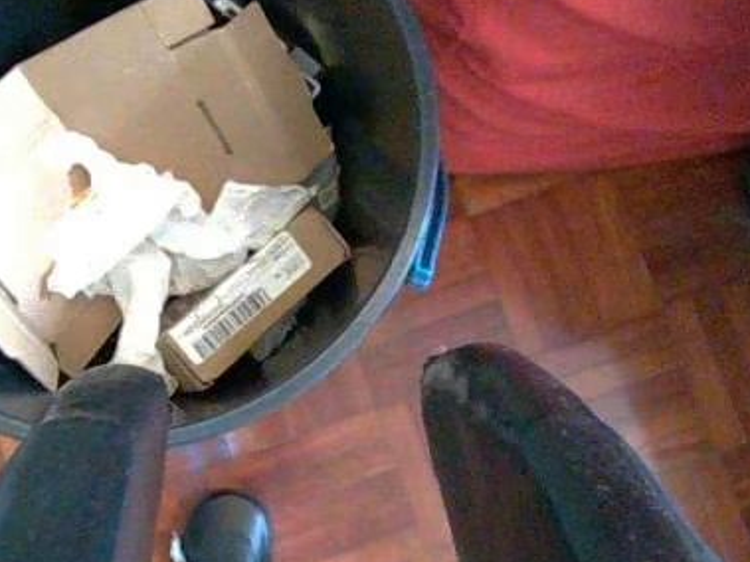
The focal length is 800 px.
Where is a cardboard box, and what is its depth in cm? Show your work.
Location: (244, 307)
Opposite edges: (229, 278), (272, 324)
Apparent size = sqrt((272 - 229)^2 + (324 - 278)^2) = 63 px
Physical size ≈ 3.7 cm
Distance = focal length * physical size / apparent size = 800 * 3.7 / 63 = 47.0 cm
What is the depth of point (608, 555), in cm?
6.1
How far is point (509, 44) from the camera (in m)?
0.468
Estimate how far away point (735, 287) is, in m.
0.667
